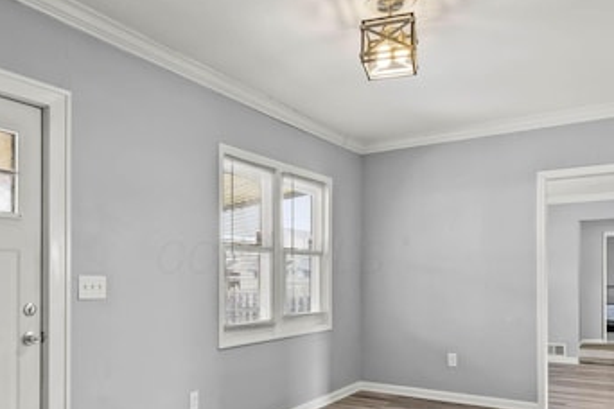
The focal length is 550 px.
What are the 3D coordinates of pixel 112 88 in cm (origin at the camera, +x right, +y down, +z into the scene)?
(-112, -65, 312)

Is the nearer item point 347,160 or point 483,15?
point 483,15

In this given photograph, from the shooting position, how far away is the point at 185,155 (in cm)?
361

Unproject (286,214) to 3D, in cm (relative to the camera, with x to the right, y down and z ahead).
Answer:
(-20, 10, 485)

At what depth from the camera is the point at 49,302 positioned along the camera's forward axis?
261 centimetres

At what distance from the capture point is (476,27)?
10.8ft

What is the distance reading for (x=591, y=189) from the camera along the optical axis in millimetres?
7759

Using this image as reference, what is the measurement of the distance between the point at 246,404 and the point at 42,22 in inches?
113

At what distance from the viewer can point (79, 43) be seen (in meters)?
2.97

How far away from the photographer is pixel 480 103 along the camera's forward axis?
4.75 metres

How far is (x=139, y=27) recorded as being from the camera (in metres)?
3.18

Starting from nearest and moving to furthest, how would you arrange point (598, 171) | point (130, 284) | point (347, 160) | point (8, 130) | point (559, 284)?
point (8, 130)
point (130, 284)
point (598, 171)
point (347, 160)
point (559, 284)

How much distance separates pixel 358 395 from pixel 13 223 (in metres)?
3.99

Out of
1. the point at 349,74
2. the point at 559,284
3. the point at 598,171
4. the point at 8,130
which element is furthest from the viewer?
the point at 559,284

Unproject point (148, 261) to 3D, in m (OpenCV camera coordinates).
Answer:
(-0.97, 0.35, 3.25)

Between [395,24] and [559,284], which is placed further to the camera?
[559,284]

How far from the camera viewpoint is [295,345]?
4680mm

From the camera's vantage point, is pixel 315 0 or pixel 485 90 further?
pixel 485 90

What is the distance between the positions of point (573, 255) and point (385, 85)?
564cm

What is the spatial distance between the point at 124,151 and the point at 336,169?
2757 millimetres

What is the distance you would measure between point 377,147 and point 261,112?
1840 millimetres

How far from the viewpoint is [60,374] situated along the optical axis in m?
2.61

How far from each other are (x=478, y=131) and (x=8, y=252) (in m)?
4.31
